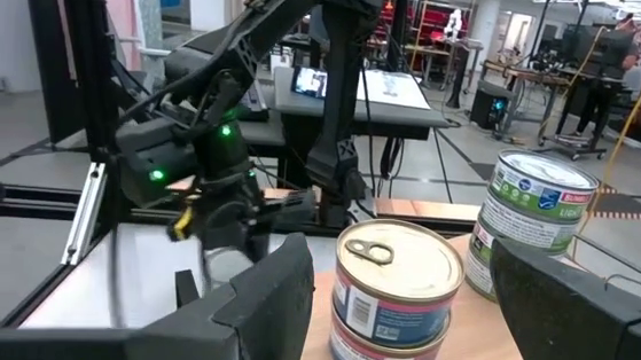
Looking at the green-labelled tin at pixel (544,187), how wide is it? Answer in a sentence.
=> The true width of the green-labelled tin at pixel (544,187) is 80 millimetres.
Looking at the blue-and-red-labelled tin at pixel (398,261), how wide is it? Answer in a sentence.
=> The true width of the blue-and-red-labelled tin at pixel (398,261) is 74 millimetres.
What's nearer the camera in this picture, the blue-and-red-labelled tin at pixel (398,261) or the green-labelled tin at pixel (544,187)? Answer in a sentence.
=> Of the blue-and-red-labelled tin at pixel (398,261) and the green-labelled tin at pixel (544,187), the camera is closer to the blue-and-red-labelled tin.
